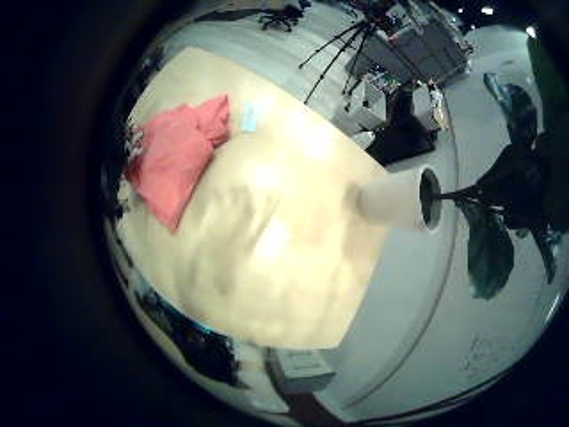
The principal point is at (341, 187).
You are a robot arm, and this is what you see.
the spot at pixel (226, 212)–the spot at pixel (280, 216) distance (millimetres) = 131
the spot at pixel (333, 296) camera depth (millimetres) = 351
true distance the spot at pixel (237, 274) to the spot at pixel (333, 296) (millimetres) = 289
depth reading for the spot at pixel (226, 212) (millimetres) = 245
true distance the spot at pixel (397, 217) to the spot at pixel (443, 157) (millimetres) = 952
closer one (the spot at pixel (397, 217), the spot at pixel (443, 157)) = spot at pixel (397, 217)
